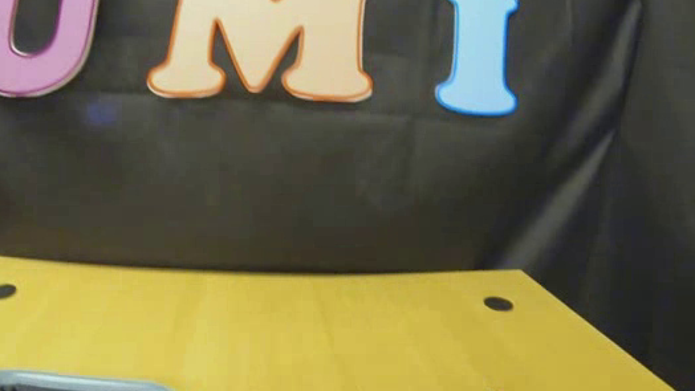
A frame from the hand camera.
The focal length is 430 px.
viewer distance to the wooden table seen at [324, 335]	51.9 centimeters
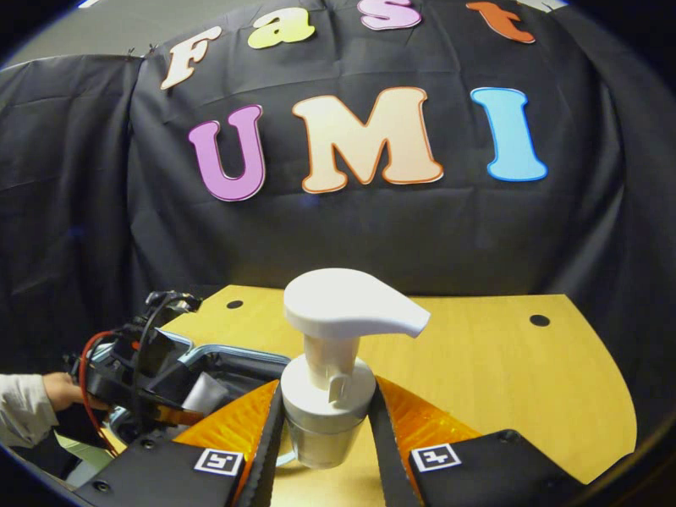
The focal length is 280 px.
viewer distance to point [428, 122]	62.3 centimeters
